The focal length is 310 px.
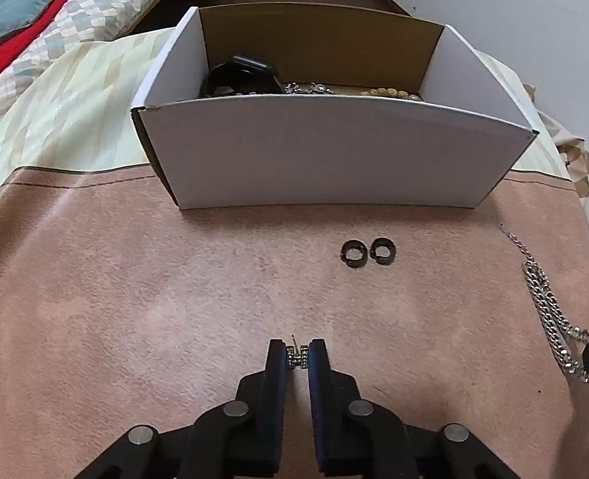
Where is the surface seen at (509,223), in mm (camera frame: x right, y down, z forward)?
(142, -14, 168)

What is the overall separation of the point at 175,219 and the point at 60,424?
12.7 centimetres

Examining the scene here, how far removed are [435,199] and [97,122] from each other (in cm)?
22.6

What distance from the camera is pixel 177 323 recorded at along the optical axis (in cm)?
13.0

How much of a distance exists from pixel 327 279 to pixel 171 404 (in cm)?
9.2

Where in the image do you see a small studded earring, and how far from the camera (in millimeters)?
[298, 357], 126 millimeters

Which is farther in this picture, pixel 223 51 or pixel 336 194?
pixel 223 51

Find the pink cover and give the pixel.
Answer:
(142,303)

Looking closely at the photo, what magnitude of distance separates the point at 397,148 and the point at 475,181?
0.058 metres

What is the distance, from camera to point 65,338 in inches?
4.75

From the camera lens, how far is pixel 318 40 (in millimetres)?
183

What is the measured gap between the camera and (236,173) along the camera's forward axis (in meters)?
0.136

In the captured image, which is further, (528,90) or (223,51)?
(528,90)

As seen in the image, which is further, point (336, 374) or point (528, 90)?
point (528, 90)

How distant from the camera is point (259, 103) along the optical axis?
0.102 meters

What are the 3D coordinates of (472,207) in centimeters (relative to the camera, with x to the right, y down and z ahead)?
(11.1, -2.2, 17.1)

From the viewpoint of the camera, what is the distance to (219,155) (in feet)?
0.408

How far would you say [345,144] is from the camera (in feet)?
0.406

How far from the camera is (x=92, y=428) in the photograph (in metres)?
0.101

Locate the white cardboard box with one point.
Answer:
(332, 152)
